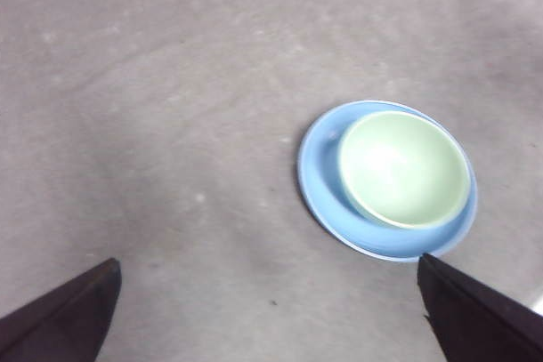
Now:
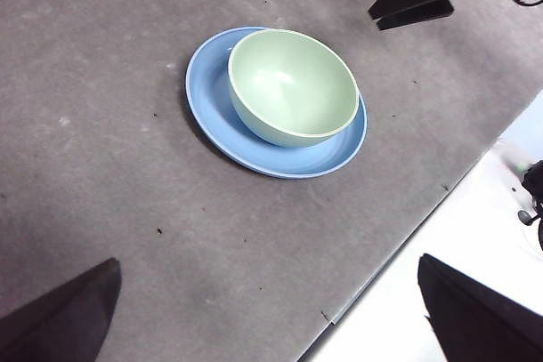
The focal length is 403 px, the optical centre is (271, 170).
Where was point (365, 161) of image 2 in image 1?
[474, 239]
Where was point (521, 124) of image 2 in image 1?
out of view
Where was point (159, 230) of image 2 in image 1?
[275, 304]
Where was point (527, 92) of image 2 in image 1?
out of view
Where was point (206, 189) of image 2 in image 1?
[316, 266]
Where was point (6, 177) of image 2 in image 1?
[158, 249]
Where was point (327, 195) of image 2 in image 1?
hidden
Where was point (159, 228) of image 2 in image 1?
[275, 302]
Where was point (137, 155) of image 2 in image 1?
[258, 230]
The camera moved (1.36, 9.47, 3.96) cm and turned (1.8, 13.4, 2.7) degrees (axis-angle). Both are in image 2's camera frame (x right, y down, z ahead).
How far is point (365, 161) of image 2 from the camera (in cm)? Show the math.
Match in image 1: (474, 239)
Lens distortion: small
With the camera's turn undone = (474, 239) rotated by (-1.8, -13.4, -2.7) degrees = (370, 239)
Shift in y = 239 - 161 = 78 px
Pixels from centre = 239 - 170 = 69 px
Depth = (focal length * move down - pixels from centre * move ahead) / shift = (403 * 9.47 - 69 * 3.96) / 78 = (3816.41 - 273.24) / 78 = 3543.17 / 78 = 45.4 cm
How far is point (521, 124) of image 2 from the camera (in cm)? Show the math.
Match in image 1: out of view, so can't triangulate
Depth by eye: about 57.1 cm
